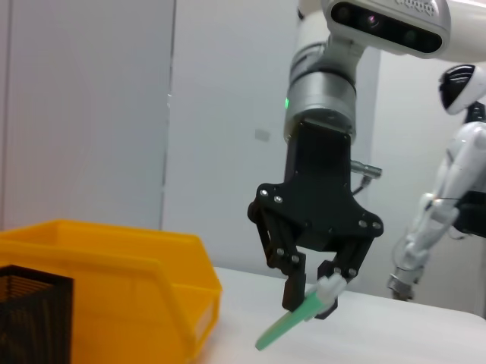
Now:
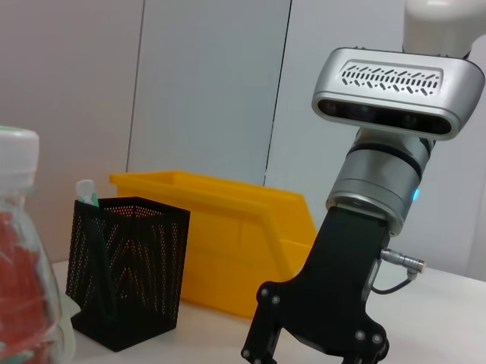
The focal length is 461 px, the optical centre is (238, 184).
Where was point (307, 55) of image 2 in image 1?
[195, 85]
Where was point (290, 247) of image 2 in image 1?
[190, 292]
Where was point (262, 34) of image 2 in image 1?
[148, 66]
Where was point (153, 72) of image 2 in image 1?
[28, 115]
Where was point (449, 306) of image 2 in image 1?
[346, 328]
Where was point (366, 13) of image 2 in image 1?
[249, 44]
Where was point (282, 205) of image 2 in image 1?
[179, 250]
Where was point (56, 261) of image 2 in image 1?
out of view
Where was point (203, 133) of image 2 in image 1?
[91, 174]
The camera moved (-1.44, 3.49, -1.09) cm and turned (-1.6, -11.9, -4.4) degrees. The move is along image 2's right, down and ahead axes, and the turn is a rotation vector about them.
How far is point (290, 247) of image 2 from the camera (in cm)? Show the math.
In image 1: (190, 292)
Lens distortion: small
Without the rotation = (190, 292) rotated by (1.6, 11.9, 4.4) degrees = (278, 278)
Parallax in y = 278 - 247 = 31 px
Pixels from centre = 278 - 184 = 94 px
Depth = (focal length * move down - pixels from centre * move ahead) / parallax = (461 * 3.49 - 94 * (-1.09)) / 31 = (1608.89 - (-102.46)) / 31 = 1711.35 / 31 = 55.2 cm
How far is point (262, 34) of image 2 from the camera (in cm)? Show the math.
In image 1: (148, 66)
Lens distortion: small
Without the rotation = (148, 66) rotated by (1.6, 11.9, 4.4) degrees = (254, 51)
Parallax in y = 51 - 34 = 17 px
Pixels from centre = 51 - 184 = -133 px
Depth = (focal length * move down - pixels from centre * move ahead) / parallax = (461 * 3.49 - (-133) * (-1.09)) / 17 = (1608.89 - 144.97) / 17 = 1463.92 / 17 = 86.1 cm
